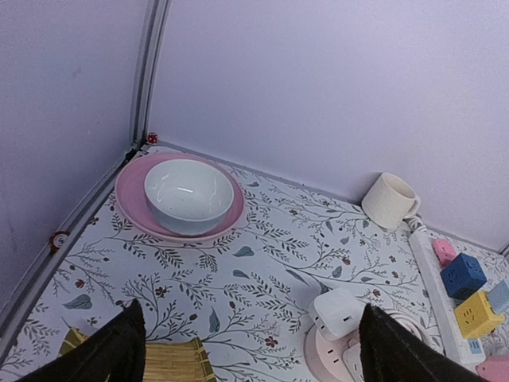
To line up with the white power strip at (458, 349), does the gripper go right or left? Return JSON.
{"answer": "right"}
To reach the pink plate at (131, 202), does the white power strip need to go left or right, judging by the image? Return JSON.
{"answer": "left"}
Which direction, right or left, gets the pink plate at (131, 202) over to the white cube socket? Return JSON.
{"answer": "right"}
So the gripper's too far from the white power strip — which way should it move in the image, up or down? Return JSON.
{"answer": "down"}
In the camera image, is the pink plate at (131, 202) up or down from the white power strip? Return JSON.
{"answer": "up"}
